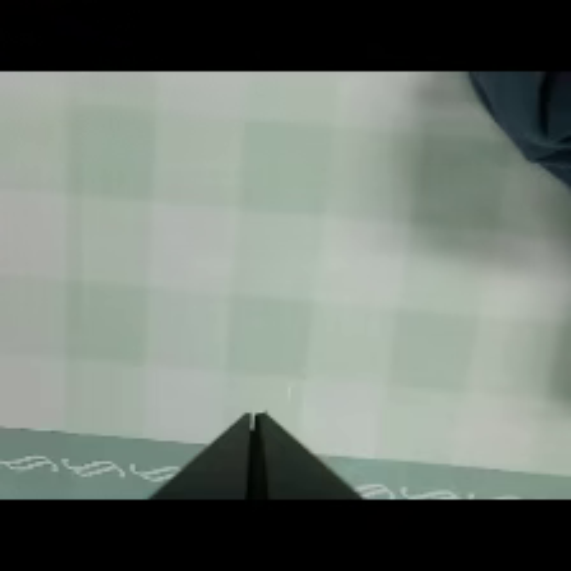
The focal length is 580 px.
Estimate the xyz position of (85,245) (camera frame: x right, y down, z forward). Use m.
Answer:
(-0.080, -0.035, 0.287)

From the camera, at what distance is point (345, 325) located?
0.297 meters

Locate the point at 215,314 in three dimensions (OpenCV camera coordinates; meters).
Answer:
(-0.016, -0.001, 0.296)

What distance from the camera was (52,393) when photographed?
1.008ft

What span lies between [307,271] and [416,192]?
0.064 metres

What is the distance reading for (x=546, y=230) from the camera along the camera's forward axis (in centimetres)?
28.6

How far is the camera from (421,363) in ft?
0.997

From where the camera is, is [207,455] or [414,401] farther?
[414,401]

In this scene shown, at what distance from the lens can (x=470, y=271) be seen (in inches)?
11.43

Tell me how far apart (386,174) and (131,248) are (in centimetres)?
12.8

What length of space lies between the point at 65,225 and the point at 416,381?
0.641 feet

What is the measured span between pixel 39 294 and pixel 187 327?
76mm

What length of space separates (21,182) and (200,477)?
0.198 meters

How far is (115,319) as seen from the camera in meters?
0.297

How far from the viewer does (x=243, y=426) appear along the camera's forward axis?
180 millimetres

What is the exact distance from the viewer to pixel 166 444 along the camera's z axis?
314 mm

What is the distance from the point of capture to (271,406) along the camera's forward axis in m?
0.309

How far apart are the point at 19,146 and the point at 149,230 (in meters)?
0.071

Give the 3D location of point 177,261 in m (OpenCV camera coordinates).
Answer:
(-0.035, -0.028, 0.289)

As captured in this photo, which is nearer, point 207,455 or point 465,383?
point 207,455
